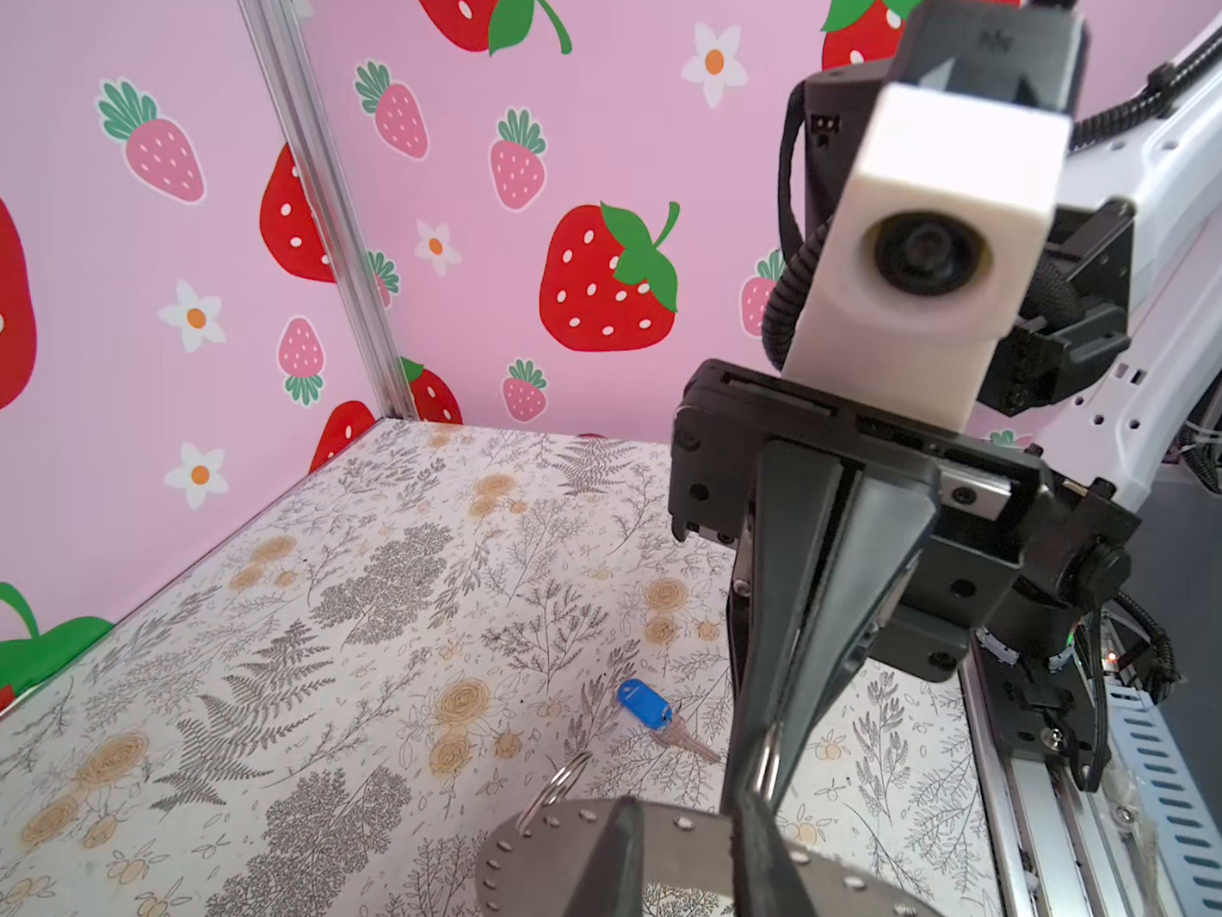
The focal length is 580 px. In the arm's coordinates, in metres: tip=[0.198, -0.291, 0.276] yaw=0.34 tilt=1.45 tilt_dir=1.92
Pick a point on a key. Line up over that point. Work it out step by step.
Key: at (646, 705)
Spot straight below the gripper: (689, 845)
Offset right in the picture ≈ -0.048 m
Offset up in the picture ≈ 0.225 m
Picture right, in the arm's axes = (cos(yaw), sin(yaw)) = (cos(0.34), sin(0.34)) = (0.943, 0.333)
Picture up, in the arm's axes = (-sin(yaw), cos(yaw)) = (-0.333, 0.943)
Move = offset right * picture right + offset up * picture up = -0.048 * (0.943, 0.333) + 0.225 * (-0.333, 0.943) = (-0.120, 0.196) m
Goal = tip + move = (0.198, -0.291) + (-0.120, 0.196) = (0.078, -0.095) m
Length of the move = sqrt((-0.120)^2 + 0.196^2) = 0.230 m
Lined up to begin with (within 0.02 m)? 0.230 >= 0.02, so no
